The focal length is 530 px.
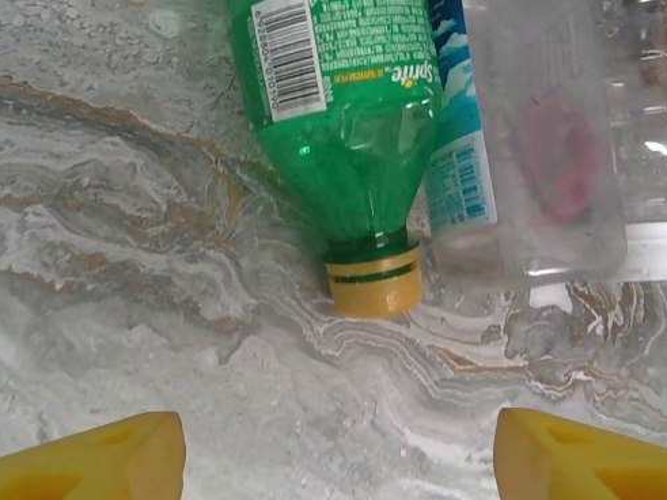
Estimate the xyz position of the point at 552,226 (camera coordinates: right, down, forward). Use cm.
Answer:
(6.6, -0.7, 16.1)

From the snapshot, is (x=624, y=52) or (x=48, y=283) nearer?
(x=48, y=283)

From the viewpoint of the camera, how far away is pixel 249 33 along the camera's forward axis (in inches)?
5.64

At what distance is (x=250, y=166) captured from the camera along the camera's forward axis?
18.4 centimetres

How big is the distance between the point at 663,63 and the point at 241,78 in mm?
143

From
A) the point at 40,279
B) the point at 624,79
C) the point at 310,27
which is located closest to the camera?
the point at 310,27

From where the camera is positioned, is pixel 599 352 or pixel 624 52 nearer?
pixel 624 52

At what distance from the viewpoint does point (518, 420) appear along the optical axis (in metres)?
0.083

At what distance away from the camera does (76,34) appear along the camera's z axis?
6.69 inches

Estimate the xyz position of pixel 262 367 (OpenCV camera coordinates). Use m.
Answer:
(-0.024, 0.039, 0.179)

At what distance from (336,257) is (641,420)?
0.159 meters

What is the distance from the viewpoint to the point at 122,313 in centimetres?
16.6

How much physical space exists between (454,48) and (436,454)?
0.462 feet

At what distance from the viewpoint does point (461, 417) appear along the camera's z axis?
0.657 feet

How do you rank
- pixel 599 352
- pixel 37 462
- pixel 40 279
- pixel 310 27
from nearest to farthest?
pixel 37 462 < pixel 310 27 < pixel 40 279 < pixel 599 352

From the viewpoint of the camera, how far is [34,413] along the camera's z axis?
0.511ft

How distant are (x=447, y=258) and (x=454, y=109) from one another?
0.049 m

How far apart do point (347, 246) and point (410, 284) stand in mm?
23

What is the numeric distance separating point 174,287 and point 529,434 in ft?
0.408

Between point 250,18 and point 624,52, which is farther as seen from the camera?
point 624,52

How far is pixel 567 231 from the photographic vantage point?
163mm

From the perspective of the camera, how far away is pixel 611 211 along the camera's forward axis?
6.91 inches

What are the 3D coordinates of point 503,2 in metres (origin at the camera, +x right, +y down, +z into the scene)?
(0.053, -0.078, 0.166)
